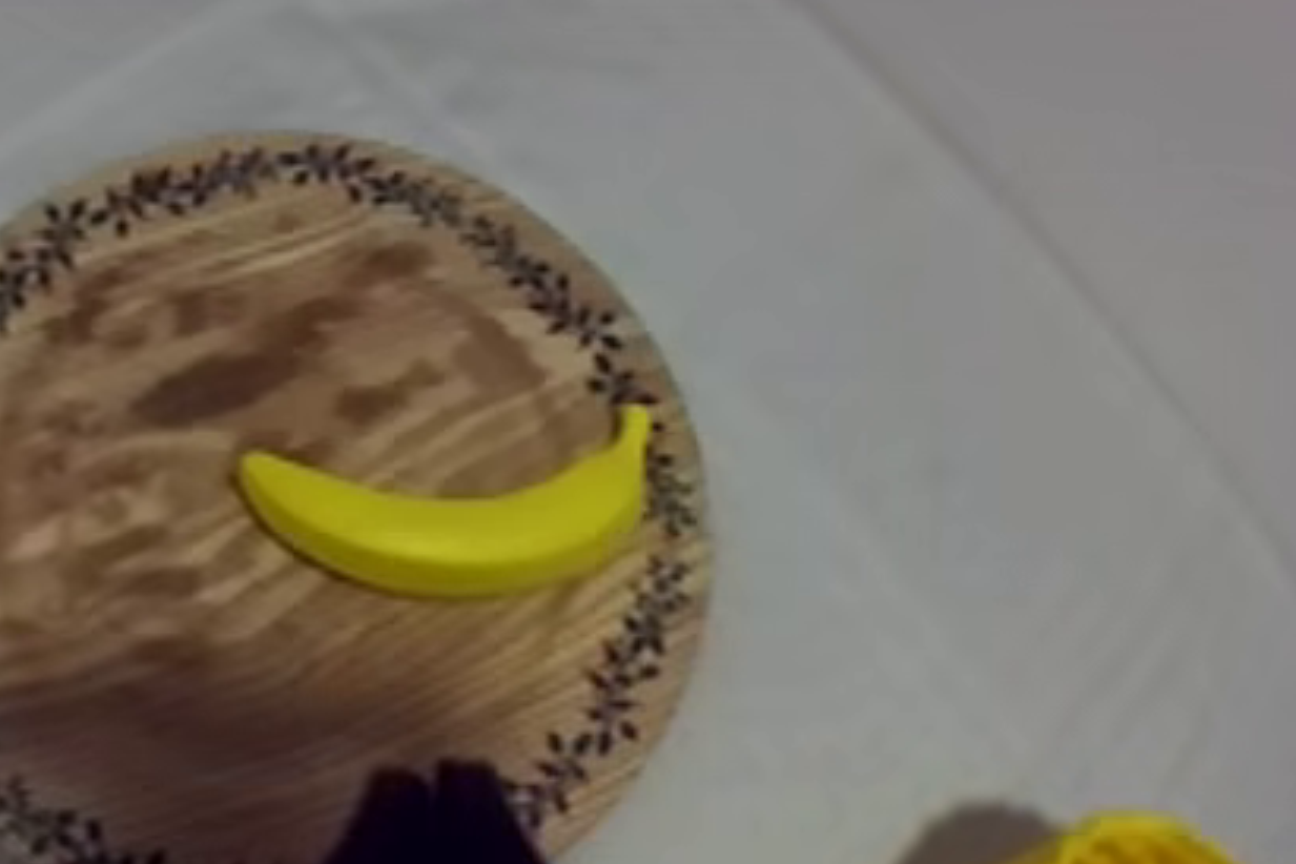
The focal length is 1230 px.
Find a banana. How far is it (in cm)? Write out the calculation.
Location: (427, 547)
Endpoints: (276, 534), (646, 491)
Apparent size = √((646 − 276)² + (534 − 491)²) = 372 px
Physical size ≈ 12.5 cm
Distance = focal length × physical size ÷ apparent size = 1230 × 12.5 ÷ 372 = 41.3 cm
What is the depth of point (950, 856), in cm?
43.5
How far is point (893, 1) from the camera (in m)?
0.53
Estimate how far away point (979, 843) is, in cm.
43.9
